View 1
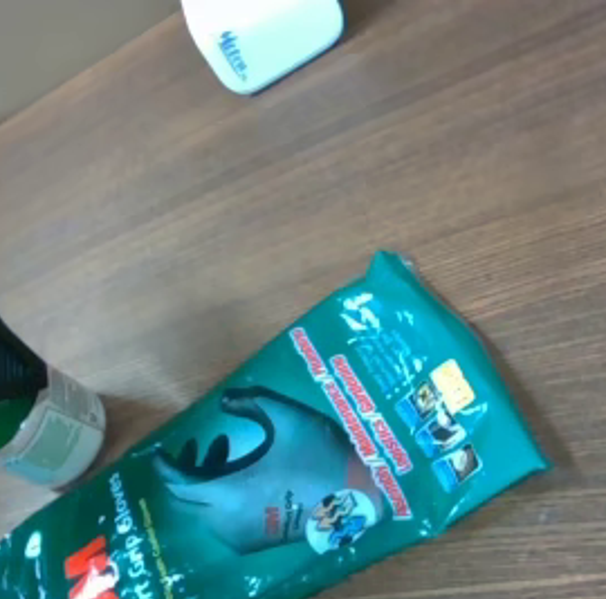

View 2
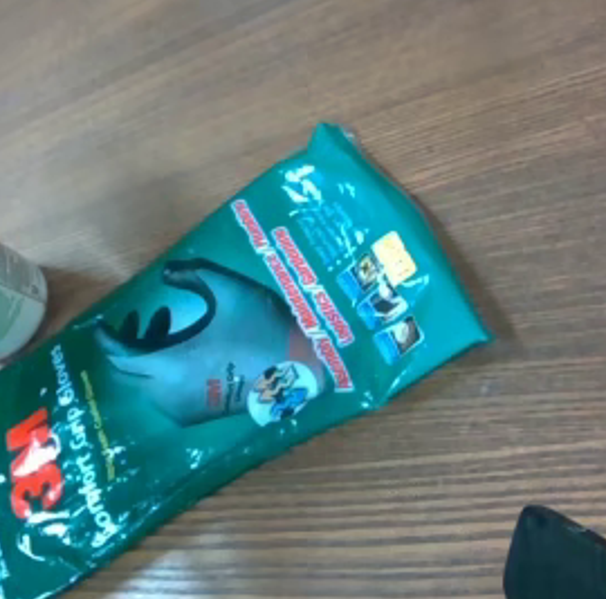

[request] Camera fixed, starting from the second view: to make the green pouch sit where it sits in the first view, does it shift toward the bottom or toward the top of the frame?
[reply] Toward the bottom
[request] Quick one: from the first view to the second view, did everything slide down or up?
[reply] Up
